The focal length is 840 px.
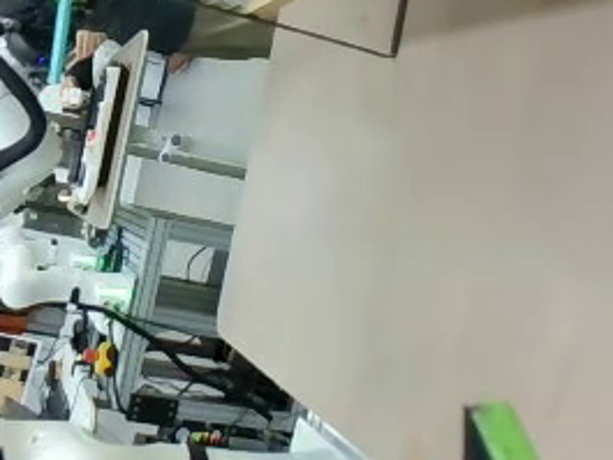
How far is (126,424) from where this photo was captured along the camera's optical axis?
2.386 meters

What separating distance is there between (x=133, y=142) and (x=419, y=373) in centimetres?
193.4

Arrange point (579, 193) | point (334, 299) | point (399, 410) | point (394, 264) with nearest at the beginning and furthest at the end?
1. point (579, 193)
2. point (399, 410)
3. point (394, 264)
4. point (334, 299)

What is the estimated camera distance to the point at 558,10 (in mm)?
584

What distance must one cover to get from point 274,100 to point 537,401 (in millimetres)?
703

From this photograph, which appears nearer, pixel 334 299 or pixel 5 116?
pixel 334 299

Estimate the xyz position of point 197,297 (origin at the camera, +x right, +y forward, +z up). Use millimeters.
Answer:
(-350, 2690, -219)

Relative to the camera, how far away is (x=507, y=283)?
0.593 m

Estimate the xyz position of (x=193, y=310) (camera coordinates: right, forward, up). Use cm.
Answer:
(-35.2, 259.2, -25.5)

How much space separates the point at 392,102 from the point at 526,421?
0.379 meters

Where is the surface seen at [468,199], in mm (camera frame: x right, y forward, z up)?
(130, 662, 23)

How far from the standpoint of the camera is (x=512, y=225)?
1.972 feet

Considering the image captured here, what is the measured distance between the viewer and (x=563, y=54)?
575 millimetres

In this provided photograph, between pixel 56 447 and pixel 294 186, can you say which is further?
pixel 294 186

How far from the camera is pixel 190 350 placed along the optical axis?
259.4cm

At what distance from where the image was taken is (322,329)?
2.861 feet

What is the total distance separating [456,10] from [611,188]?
283 mm

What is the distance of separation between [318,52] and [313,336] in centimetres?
35.7

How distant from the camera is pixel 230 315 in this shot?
1.149m

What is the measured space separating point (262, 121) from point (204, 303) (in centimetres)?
158.5

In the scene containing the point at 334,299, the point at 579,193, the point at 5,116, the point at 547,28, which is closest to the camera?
the point at 579,193

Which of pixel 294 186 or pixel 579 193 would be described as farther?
pixel 294 186

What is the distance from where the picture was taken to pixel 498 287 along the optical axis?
603 millimetres
